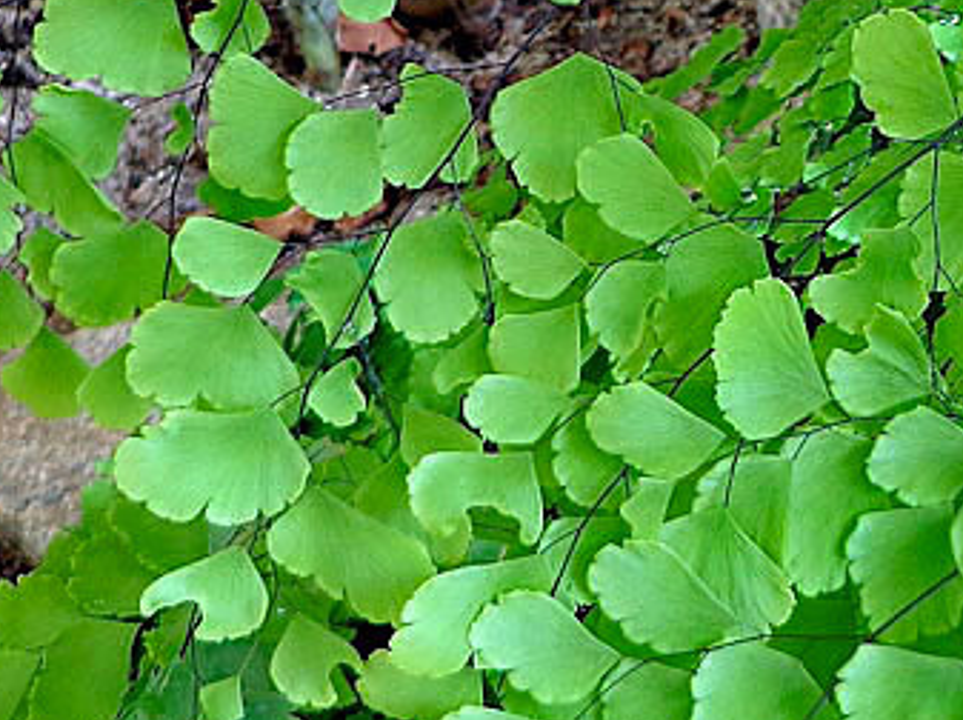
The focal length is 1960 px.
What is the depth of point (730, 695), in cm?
20.0
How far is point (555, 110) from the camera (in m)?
0.224
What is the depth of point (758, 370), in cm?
20.5
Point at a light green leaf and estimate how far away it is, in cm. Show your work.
Location: (212, 467)
Edges: (112, 467), (307, 464)
Span in pixels = √((307 - 112)² + (467 - 464)²) = 195 px
Physical span ≈ 2.1 cm
Depth = focal length · physical span / span in pixels = 1960 · 2.1 / 195 = 21.1 cm
